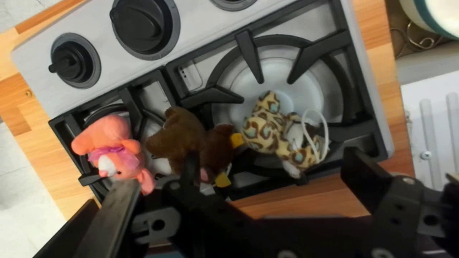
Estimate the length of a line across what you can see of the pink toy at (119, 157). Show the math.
Physical size ≈ 4.3 cm
Endpoints: (101, 177), (136, 140)
Size in pixels = √((136 - 101)² + (177 - 140)²) = 51 px
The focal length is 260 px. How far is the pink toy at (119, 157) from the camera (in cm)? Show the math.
Distance = focal length · physical size / size in pixels = 260 · 4.3 / 51 = 21.9 cm
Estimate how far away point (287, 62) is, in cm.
19.7
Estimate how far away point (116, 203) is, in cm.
10.0
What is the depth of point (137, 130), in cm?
23.2
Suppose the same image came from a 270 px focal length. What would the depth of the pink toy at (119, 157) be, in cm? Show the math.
Distance = focal length · physical size / size in pixels = 270 · 4.3 / 51 = 22.8 cm
